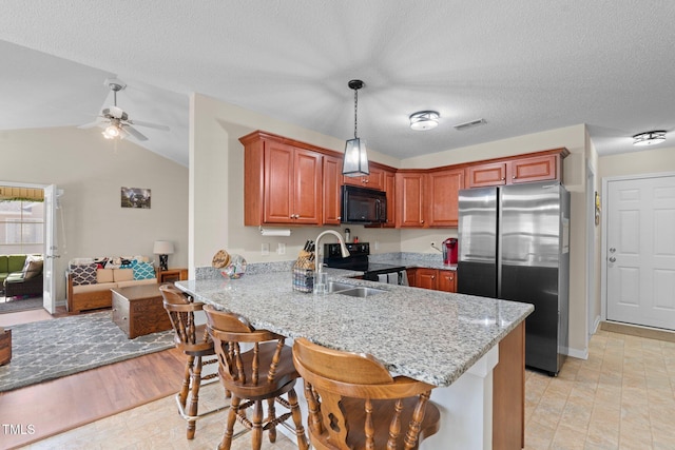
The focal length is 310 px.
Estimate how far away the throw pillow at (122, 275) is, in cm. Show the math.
Edge pixels: (113, 275), (133, 275)
Physical size ≈ 35.2 cm
Size in pixels = 133 - 113 = 20 px
Distance from the camera = focal length * physical size / size in pixels = 310 * 35.2 / 20 = 545.6 cm
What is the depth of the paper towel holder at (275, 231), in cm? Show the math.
Edge pixels: (259, 231), (291, 233)
Physical size ≈ 32.1 cm
Size in pixels = sqrt((291 - 259)^2 + (233 - 231)^2) = 32 px
Distance from the camera = focal length * physical size / size in pixels = 310 * 32.1 / 32 = 311.0 cm
